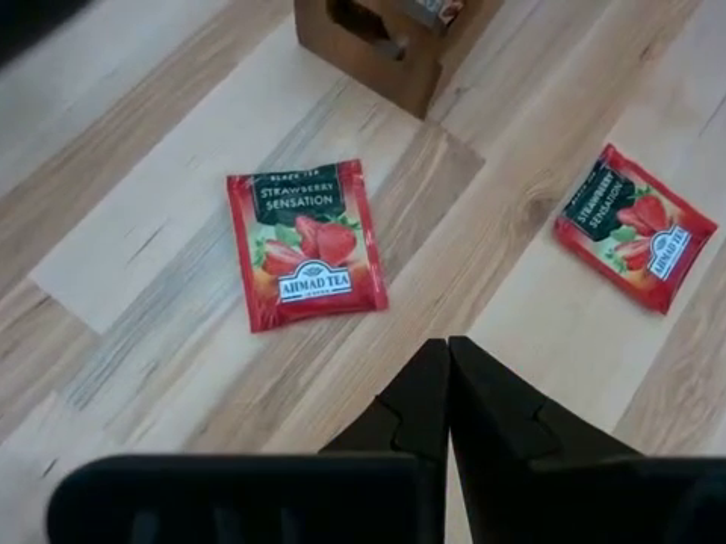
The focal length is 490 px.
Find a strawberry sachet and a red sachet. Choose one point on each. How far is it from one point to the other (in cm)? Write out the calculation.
Strawberry sachet: pixel (632, 228), depth ≈ 25.7 cm
Red sachet: pixel (300, 210), depth ≈ 23.2 cm
Gap in the image plane ≈ 17.0 cm
Depth gap = 25.7 - 23.2 = 2.5 cm
Distance = √(gap in the image plane² + depth gap²) = √(17.0² + 2.5²) = 17.2 cm
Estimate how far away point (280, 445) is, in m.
0.217
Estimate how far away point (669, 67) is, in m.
0.285
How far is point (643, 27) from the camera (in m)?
0.287
